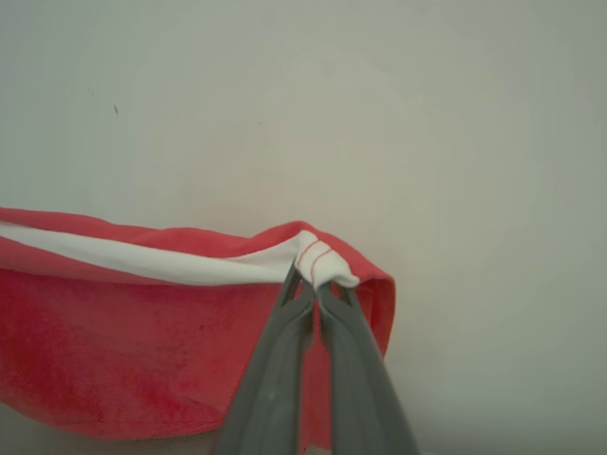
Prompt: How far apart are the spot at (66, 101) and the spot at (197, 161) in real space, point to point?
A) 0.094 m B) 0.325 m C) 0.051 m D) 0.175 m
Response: D

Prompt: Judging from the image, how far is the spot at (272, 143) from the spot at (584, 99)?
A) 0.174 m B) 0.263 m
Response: B

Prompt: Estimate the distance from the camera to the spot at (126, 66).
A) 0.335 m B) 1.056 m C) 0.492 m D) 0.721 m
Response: A

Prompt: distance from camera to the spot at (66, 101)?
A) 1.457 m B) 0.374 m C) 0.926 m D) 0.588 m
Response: B

